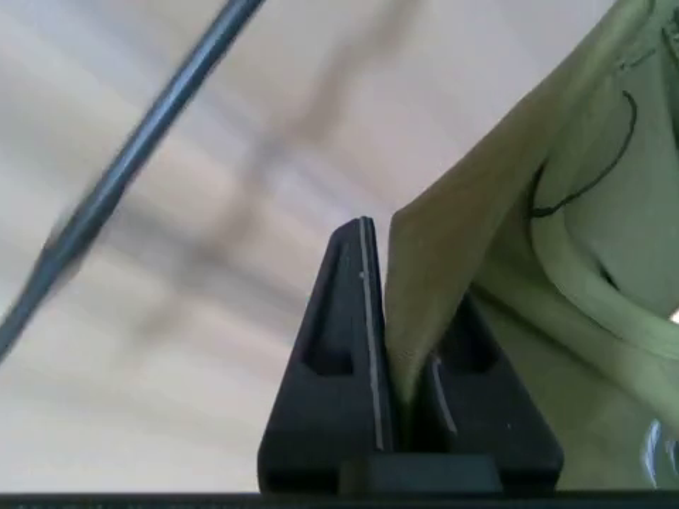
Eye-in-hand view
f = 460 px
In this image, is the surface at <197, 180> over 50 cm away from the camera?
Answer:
yes
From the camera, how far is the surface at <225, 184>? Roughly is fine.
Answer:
70 cm
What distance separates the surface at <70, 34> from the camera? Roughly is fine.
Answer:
53 cm
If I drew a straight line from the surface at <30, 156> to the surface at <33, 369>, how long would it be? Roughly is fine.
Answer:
34 cm
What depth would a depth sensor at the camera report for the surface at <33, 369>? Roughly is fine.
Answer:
72 cm
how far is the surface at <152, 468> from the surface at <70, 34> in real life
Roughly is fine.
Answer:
78 cm
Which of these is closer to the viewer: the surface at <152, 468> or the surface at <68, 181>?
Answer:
the surface at <68, 181>
